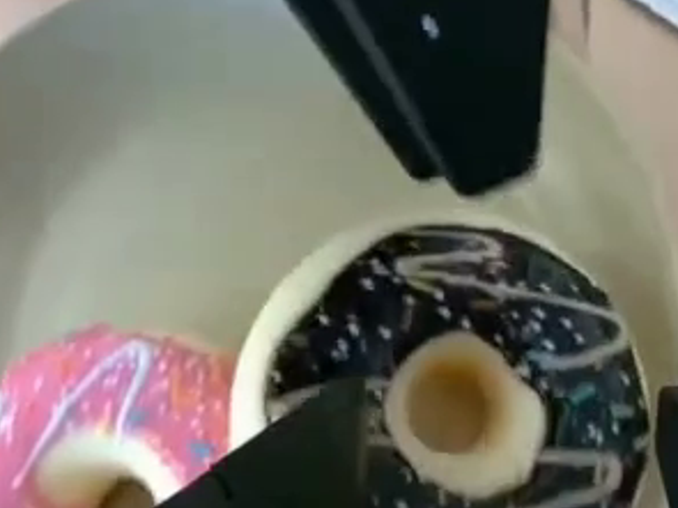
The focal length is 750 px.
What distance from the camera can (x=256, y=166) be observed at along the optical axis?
0.20m

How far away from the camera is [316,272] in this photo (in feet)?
0.47

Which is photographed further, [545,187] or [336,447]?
[545,187]

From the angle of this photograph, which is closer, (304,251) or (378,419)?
(378,419)

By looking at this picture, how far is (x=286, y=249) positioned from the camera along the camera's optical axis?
19.2 cm

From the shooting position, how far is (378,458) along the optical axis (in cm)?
12.5

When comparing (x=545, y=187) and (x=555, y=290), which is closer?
(x=555, y=290)

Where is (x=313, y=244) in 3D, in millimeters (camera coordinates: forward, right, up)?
(190, -6, 2)

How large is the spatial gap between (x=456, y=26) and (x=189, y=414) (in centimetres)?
10.0

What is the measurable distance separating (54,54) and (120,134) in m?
0.03

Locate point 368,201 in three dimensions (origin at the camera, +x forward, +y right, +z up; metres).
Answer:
(0.190, 0.008, 0.013)

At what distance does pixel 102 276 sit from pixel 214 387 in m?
0.06

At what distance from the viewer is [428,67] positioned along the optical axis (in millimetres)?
85

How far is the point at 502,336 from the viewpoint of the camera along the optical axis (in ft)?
0.46

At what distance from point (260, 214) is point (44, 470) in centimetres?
7.6

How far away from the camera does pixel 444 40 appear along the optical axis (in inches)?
3.30

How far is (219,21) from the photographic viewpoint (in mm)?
199
